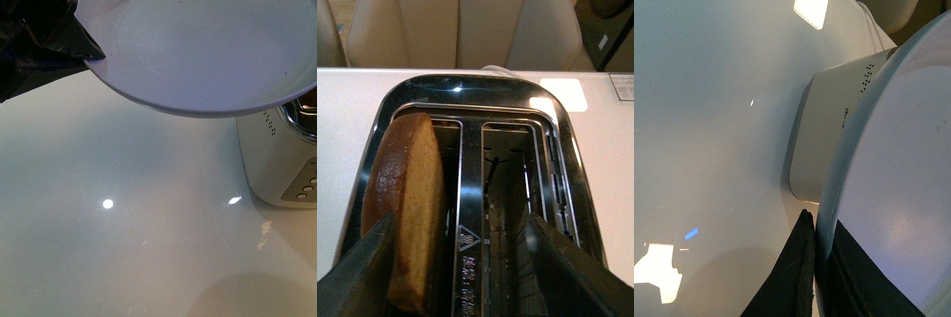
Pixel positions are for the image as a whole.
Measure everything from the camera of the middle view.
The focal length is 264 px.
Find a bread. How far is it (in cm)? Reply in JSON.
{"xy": [409, 199], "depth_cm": 12.6}
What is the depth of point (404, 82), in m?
0.22
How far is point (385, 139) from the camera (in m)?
0.14
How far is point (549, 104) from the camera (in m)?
0.20
